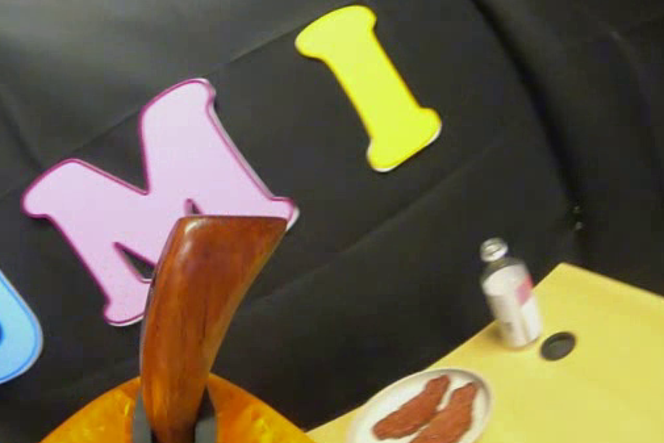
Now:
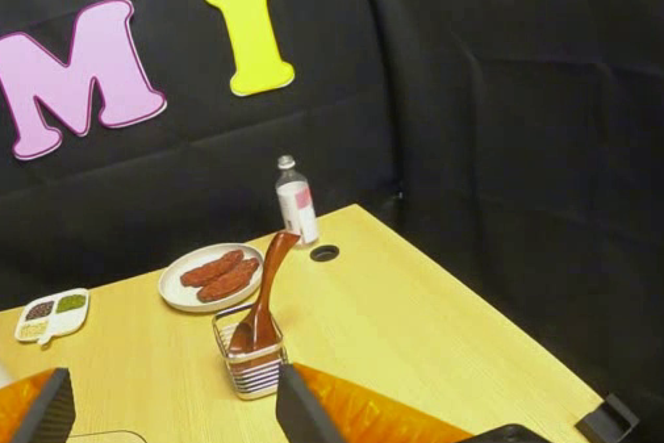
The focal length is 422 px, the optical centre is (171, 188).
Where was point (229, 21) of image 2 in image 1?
[339, 73]
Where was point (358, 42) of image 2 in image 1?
[486, 58]
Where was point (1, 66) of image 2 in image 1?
[59, 211]
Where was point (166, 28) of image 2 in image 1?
[263, 104]
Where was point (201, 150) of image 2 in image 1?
[356, 258]
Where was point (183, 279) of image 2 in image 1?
[377, 432]
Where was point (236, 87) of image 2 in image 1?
[377, 161]
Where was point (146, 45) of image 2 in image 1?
[245, 135]
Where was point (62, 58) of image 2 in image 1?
[137, 182]
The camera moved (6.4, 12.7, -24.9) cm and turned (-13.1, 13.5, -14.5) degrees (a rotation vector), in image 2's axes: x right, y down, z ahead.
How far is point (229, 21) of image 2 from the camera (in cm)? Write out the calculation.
Same point in image 1: (339, 73)
Lens distortion: too large to triangulate
Estimated depth ≈ 88.2 cm
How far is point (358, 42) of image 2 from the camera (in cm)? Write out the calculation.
Same point in image 1: (486, 58)
Lens distortion: too large to triangulate
Estimated depth ≈ 93.5 cm
